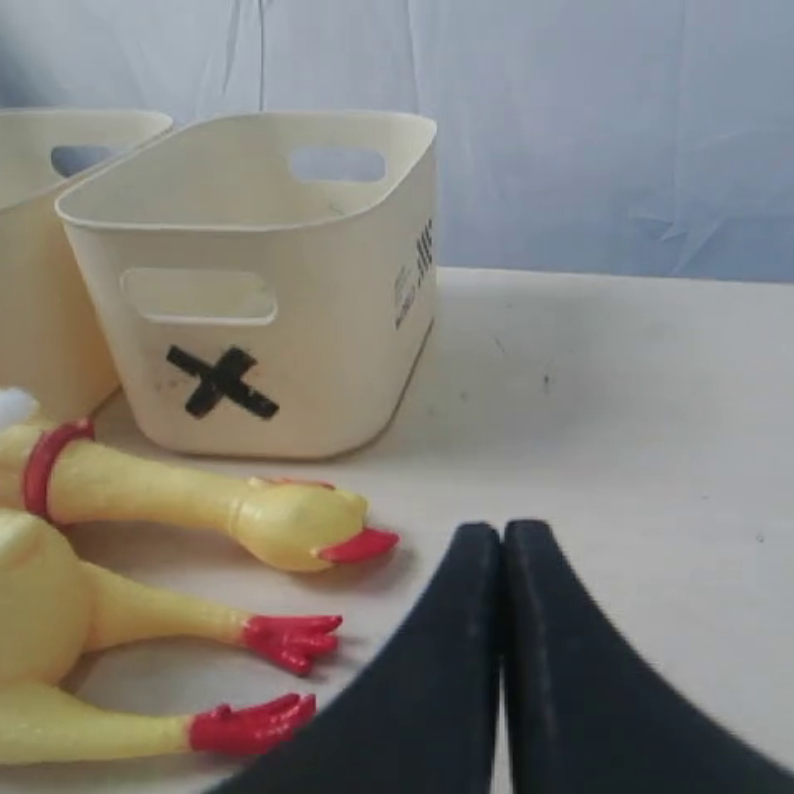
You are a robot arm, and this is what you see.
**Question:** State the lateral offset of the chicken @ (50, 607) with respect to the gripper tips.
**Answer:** left by 172 mm

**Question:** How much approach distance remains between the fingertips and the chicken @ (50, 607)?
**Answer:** 165 mm

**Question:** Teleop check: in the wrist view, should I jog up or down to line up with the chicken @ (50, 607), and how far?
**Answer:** down by 127 mm

